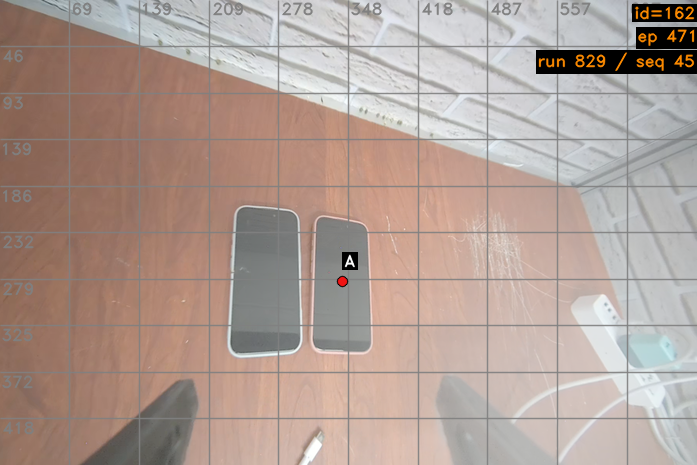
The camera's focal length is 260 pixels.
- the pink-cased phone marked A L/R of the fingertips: right
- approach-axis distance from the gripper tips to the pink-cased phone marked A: 19.2 centimeters
